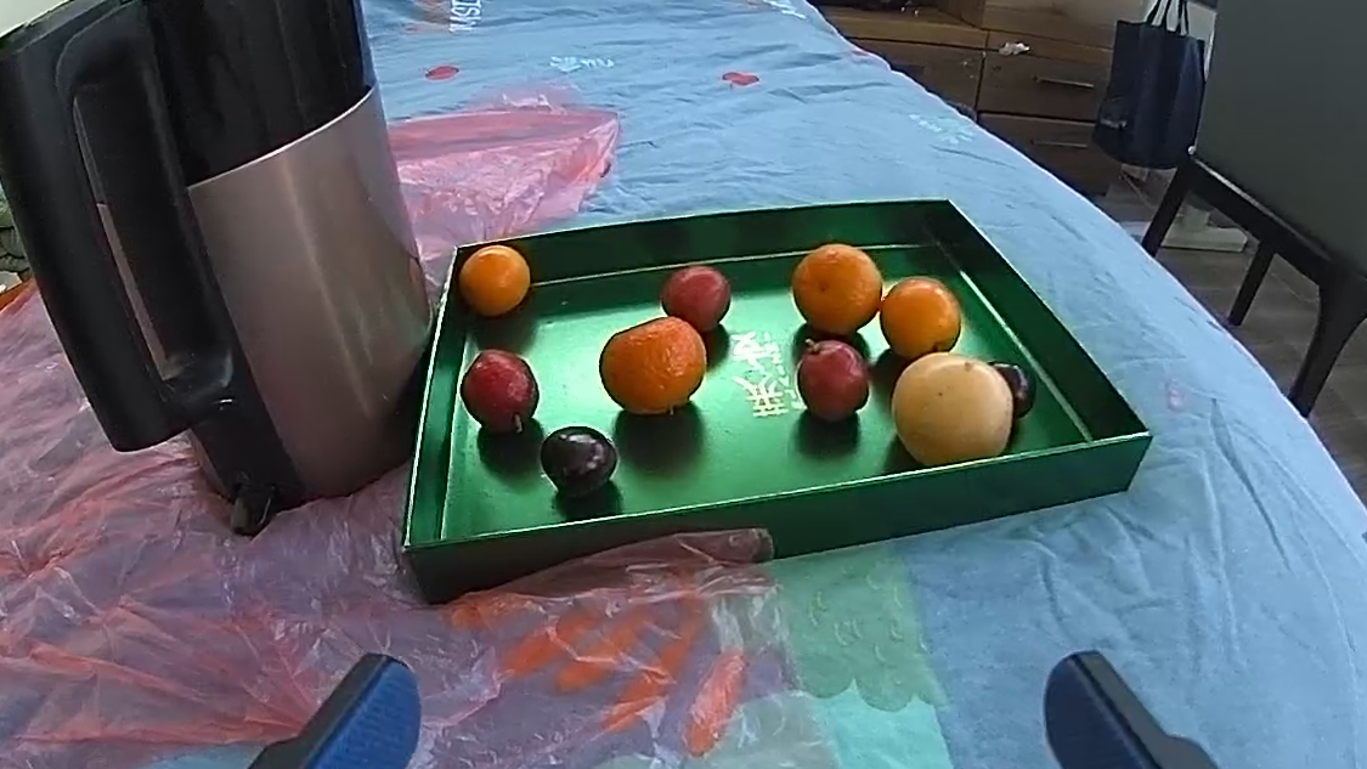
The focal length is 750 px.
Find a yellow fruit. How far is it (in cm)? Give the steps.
Location: (952, 401)
Edges: (892, 409), (1012, 409)
Size in pixels = 1012 - 892 = 120 px
Physical size: about 5.0 cm
Distance from the camera = focal length * physical size / size in pixels = 750 * 5.0 / 120 = 31.2 cm
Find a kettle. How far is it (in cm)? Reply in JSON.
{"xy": [190, 139], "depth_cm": 18.4}
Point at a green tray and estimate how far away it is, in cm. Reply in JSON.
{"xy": [729, 462], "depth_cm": 31.1}
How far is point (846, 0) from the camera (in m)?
1.496
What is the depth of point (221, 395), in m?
0.230
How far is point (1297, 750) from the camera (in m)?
0.190
